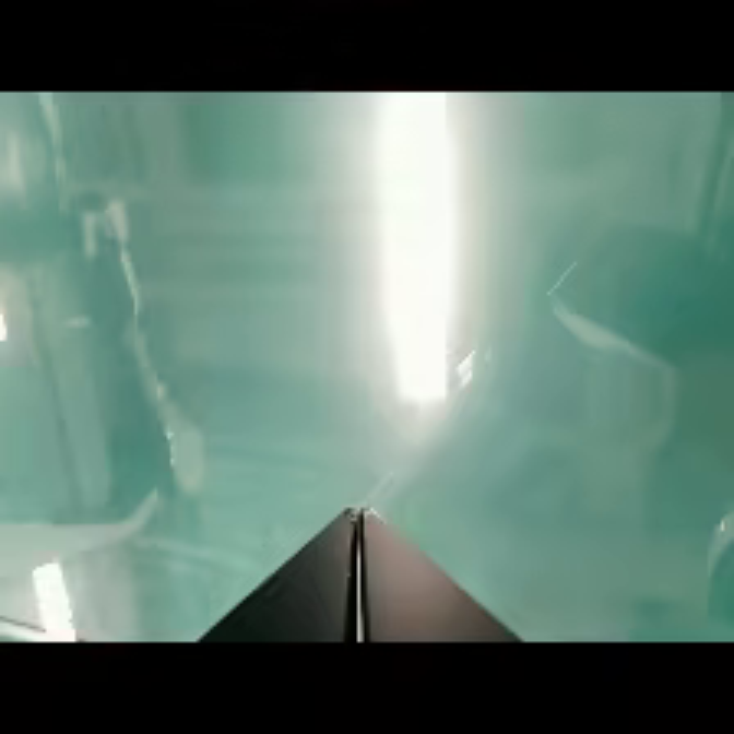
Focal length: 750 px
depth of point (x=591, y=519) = 26.8cm
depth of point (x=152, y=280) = 30.9cm
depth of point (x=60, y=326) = 33.8cm
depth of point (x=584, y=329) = 24.3cm
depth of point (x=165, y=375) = 32.5cm
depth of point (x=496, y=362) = 26.0cm
